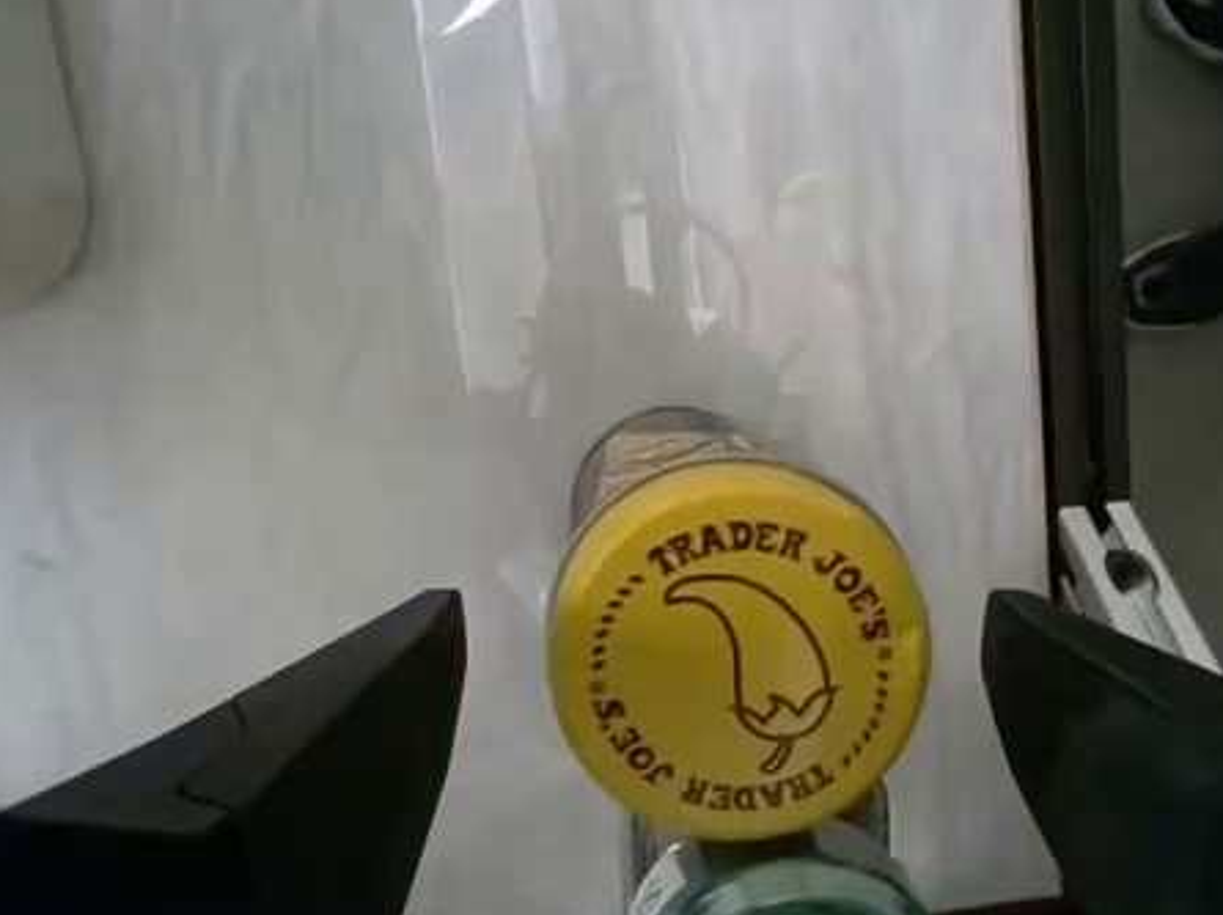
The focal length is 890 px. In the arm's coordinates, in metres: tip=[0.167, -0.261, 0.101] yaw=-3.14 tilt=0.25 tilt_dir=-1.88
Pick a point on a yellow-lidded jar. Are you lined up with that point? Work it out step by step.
Yellow-lidded jar: at (740, 611)
Going straight down, the gripper lands at: (733, 634)
Gap right in the image ≈ 0.000 m
Gap up in the image ≈ 0.004 m
Image right, in the arm's axes = (cos(yaw), sin(yaw)) = (cos(-3.14), sin(-3.14)) = (-1.000, -0.002)
Image up, in the arm's axes = (-sin(yaw), cos(yaw)) = (0.002, -1.000)
Move = gap right · image right + gap up · image up = 0.000 · (-1.000, -0.002) + 0.004 · (0.002, -1.000) = (0.000, -0.004) m
Goal = tip + move = (0.167, -0.261) + (0.000, -0.004) = (0.167, -0.265) m
Distance to move = √(0.000² + (-0.004)²) = 0.004 m
Lined up (within 0.02 m)? 0.004 < 0.02, so yes
